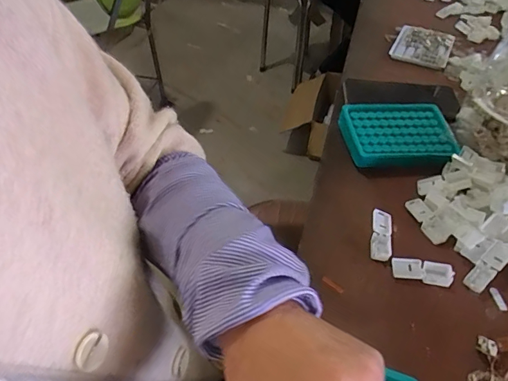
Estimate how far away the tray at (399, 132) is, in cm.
52.6
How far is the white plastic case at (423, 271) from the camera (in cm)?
39.7
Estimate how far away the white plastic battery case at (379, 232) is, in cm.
42.6
